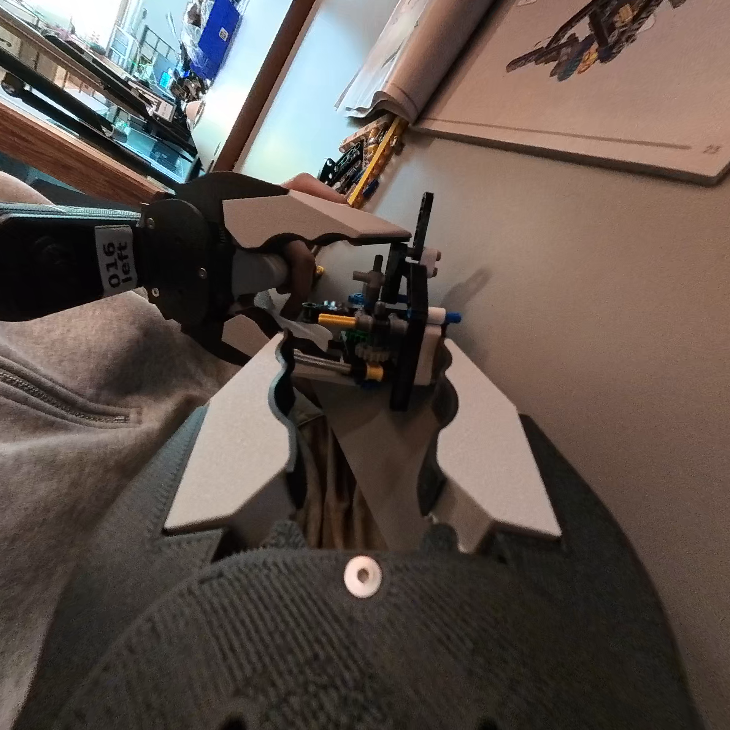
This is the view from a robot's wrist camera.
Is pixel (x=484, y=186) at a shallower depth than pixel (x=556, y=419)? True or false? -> false
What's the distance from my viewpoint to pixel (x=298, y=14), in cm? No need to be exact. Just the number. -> 59
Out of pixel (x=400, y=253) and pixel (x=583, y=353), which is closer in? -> pixel (x=583, y=353)
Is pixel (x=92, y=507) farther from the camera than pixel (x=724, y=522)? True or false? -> true
